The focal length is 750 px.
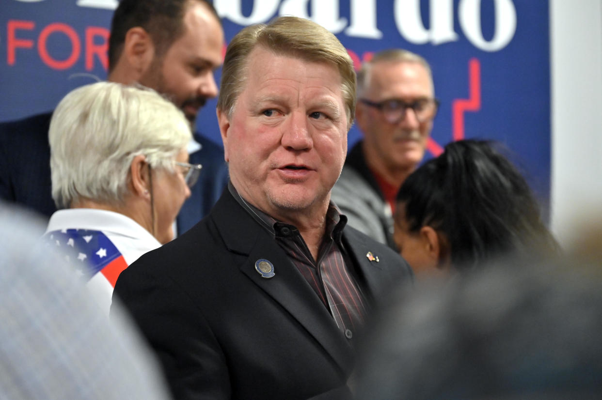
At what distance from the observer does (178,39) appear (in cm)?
305

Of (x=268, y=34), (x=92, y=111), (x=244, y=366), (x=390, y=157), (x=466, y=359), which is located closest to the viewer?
(x=466, y=359)

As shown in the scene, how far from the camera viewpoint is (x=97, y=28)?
3023 millimetres

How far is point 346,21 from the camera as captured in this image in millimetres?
3498

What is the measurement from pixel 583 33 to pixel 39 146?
296 centimetres

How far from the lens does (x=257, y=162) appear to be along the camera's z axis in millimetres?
1768

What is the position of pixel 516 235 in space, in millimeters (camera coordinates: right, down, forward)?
(626, 102, 2166)

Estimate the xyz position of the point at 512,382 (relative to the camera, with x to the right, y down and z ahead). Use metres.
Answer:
(0.11, 0.10, 0.41)

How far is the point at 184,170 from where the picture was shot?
8.07ft

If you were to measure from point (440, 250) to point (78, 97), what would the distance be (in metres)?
1.21

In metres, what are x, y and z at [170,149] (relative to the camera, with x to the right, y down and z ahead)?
(-0.41, -0.16, 2.35)

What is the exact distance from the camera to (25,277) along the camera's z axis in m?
0.47

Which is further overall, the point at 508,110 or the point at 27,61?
the point at 508,110

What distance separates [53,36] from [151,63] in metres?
0.39

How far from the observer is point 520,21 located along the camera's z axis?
391 centimetres

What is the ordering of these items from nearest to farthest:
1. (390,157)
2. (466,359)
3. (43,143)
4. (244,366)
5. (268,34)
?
1. (466,359)
2. (244,366)
3. (268,34)
4. (43,143)
5. (390,157)

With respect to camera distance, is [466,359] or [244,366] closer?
[466,359]

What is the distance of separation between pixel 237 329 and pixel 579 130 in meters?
3.12

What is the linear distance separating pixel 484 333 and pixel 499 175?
1948 mm

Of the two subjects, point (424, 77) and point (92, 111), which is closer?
point (92, 111)

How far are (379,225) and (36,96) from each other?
5.05 ft

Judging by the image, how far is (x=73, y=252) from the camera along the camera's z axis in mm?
2008

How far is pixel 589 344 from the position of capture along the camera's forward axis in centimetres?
40
